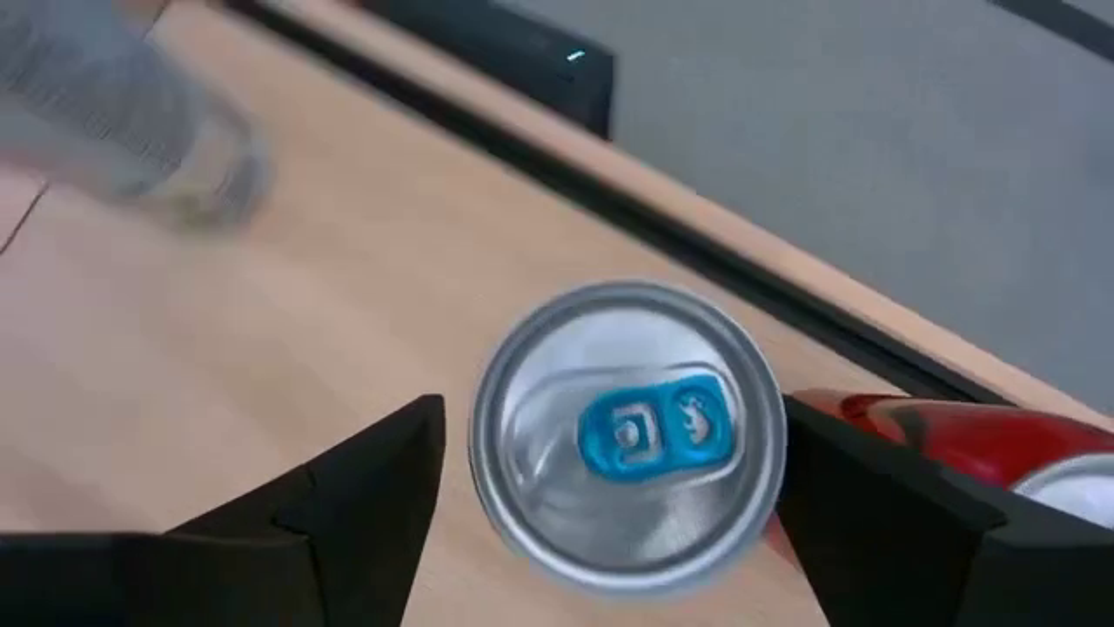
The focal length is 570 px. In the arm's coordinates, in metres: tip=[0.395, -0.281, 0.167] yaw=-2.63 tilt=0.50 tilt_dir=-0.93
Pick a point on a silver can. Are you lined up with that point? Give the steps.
Silver can: pixel (629, 434)
Where the gripper would land: (608, 413)
Gap right in the picture ≈ 0.003 m
Gap up in the picture ≈ -0.003 m
Picture right, in the arm's axes = (cos(yaw), sin(yaw)) = (cos(-2.63), sin(-2.63)) = (-0.872, -0.490)
Picture up, in the arm's axes = (-sin(yaw), cos(yaw)) = (0.490, -0.872)
Move = gap right × picture right + gap up × picture up = 0.003 × (-0.872, -0.490) + (-0.003) × (0.490, -0.872) = (-0.004, 0.001) m
Target = tip + move = (0.395, -0.281) + (-0.004, 0.001) = (0.391, -0.280) m
Distance to move = √((-0.004)² + 0.001²) = 0.004 m
Lined up (within 0.02 m)? 0.004 < 0.02, so yes
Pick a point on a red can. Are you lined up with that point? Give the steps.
Red can: pixel (1038, 453)
Where the gripper would land: (608, 413)
Gap right in the picture ≈ 0.080 m
Gap up in the picture ≈ -0.006 m
Picture right, in the arm's axes = (cos(yaw), sin(yaw)) = (cos(-2.63), sin(-2.63)) = (-0.872, -0.490)
Picture up, in the arm's axes = (-sin(yaw), cos(yaw)) = (0.490, -0.872)
Move = gap right × picture right + gap up × picture up = 0.080 × (-0.872, -0.490) + (-0.006) × (0.490, -0.872) = (-0.073, -0.034) m
Target = tip + move = (0.395, -0.281) + (-0.073, -0.034) = (0.322, -0.315) m
Distance to move = √((-0.073)² + (-0.034)²) = 0.081 m
Lined up (within 0.02 m)? 0.081 ≥ 0.02, so no
